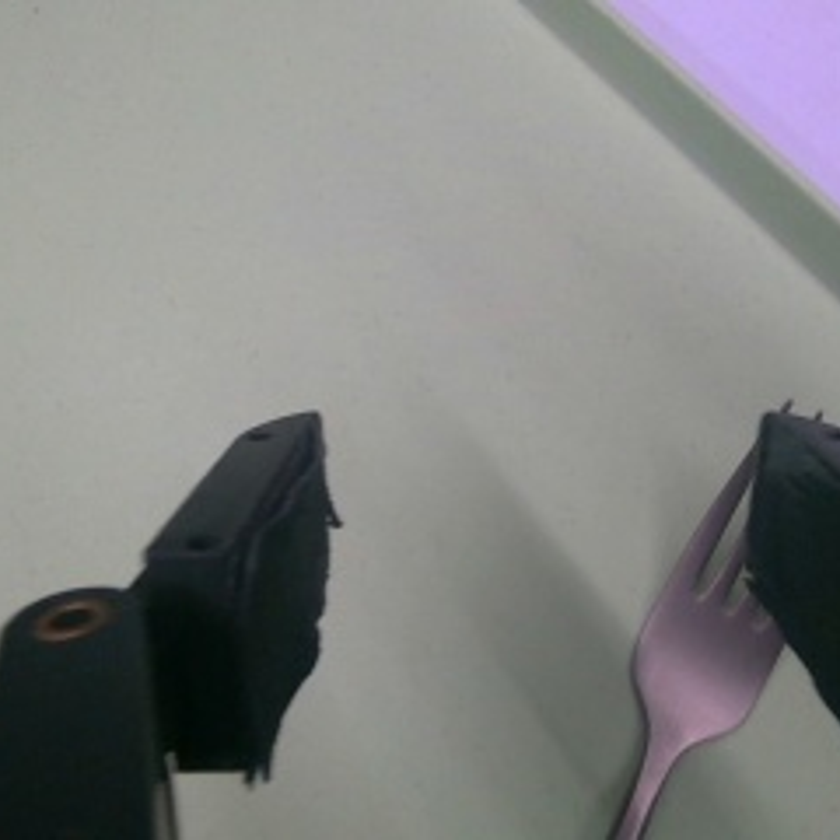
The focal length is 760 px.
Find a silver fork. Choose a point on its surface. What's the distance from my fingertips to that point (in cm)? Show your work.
Where the fingertips would meet: pixel (531, 464), depth: about 11.2 cm
Silver fork: pixel (712, 642), depth: about 14.5 cm
Ahead = object depth - fingertip depth = 14.5 - 11.2 = 3.3 cm
Right of the fingertips: about 3.7 cm
Down from the fingertips: about 3.6 cm
Distance = sqrt(ahead^2 + right^2 + down^2) = sqrt(3.3^2 + 3.7^2 + 3.6^2) = 6.1 cm
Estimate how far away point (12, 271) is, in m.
0.190
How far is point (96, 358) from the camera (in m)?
0.179
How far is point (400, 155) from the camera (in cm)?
19.1
